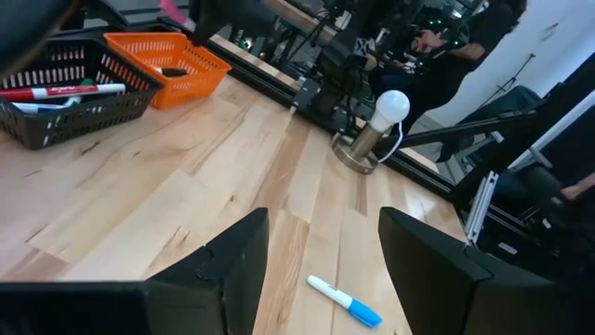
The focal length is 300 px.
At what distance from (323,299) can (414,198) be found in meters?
0.364

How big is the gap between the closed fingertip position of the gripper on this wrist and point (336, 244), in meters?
0.289

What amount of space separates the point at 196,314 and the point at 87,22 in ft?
2.040

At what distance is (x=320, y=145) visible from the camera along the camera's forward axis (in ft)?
1.893

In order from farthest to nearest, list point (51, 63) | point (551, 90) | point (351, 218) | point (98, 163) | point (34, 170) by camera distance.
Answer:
1. point (551, 90)
2. point (351, 218)
3. point (51, 63)
4. point (98, 163)
5. point (34, 170)

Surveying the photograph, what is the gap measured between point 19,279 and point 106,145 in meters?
0.160

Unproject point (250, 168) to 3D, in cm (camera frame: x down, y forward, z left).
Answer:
(-0.2, 41.9, 6.8)

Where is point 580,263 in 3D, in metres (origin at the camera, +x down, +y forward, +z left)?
(0.211, 0.673, -0.634)

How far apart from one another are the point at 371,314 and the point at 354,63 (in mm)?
429

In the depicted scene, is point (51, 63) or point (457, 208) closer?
point (51, 63)

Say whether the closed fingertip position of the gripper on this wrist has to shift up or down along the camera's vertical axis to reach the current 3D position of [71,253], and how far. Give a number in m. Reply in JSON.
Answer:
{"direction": "down", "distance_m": 0.045}

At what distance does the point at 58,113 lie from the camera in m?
0.270

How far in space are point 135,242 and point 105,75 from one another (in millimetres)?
244

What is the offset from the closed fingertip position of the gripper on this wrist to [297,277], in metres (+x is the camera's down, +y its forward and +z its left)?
(0.094, 0.208, 0.012)

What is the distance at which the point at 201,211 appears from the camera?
0.322 m

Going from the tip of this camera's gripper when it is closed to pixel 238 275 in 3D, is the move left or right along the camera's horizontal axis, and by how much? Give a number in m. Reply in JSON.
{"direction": "left", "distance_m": 0.024}

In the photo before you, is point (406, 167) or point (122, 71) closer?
point (122, 71)

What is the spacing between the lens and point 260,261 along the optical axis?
0.297 feet

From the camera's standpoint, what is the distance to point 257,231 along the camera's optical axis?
84 millimetres

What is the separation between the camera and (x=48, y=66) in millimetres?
338

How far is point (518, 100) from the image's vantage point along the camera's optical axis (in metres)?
2.237

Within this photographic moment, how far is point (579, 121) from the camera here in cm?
238.9

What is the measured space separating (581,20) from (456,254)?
15.024 feet

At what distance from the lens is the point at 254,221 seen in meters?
0.091

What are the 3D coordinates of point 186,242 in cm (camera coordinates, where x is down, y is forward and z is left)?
(6.9, 28.7, 10.8)

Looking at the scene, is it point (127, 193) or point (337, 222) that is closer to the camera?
point (127, 193)

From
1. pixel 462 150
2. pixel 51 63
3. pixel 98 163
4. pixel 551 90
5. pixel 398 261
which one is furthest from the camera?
pixel 462 150
